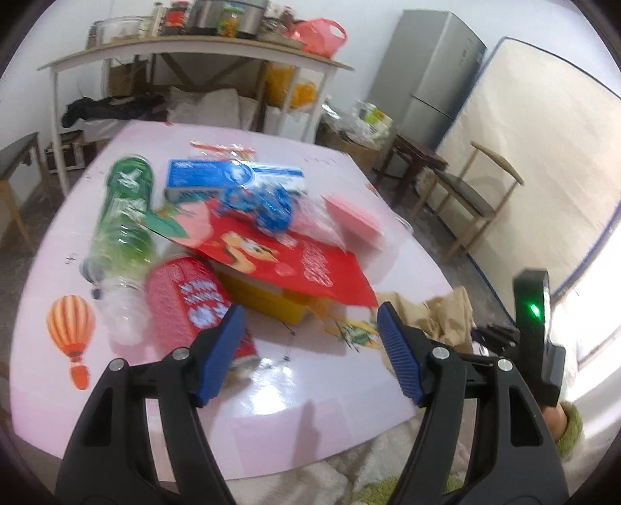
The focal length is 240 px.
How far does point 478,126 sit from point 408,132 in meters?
0.590

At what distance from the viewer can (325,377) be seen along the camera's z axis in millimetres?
183

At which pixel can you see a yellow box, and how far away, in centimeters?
[264, 299], 19.9 centimeters

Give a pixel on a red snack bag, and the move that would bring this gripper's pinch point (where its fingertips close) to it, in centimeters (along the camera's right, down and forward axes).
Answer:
[287,260], offset (-2.1, -2.2, 7.9)

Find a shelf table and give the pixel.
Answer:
(194,45)

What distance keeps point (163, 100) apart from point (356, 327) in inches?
52.03

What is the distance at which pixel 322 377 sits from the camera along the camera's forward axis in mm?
182

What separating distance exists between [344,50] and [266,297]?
88.15 inches

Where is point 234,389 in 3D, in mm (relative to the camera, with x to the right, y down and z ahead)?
(-59, 110, 152)

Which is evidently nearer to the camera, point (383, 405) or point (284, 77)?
point (383, 405)

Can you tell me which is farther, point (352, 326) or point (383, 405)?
point (352, 326)

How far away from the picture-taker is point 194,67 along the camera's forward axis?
1155 millimetres

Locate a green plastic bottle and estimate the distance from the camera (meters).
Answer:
[124, 218], 0.158 meters

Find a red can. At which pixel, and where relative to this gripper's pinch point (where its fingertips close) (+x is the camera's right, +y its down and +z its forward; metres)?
(186, 299), offset (-0.077, -0.002, 0.000)

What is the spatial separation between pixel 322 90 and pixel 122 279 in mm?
819

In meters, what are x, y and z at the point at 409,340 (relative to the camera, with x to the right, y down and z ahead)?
(0.038, 0.036, 0.082)

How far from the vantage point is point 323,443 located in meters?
0.138

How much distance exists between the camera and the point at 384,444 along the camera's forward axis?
15.5cm

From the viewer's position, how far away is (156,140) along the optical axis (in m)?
0.396

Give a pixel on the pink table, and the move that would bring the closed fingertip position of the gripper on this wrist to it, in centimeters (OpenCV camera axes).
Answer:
[295,392], offset (-1.3, 8.2, 3.5)

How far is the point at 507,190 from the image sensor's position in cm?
114.7

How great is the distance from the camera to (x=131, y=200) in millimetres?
179

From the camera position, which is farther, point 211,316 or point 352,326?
point 352,326
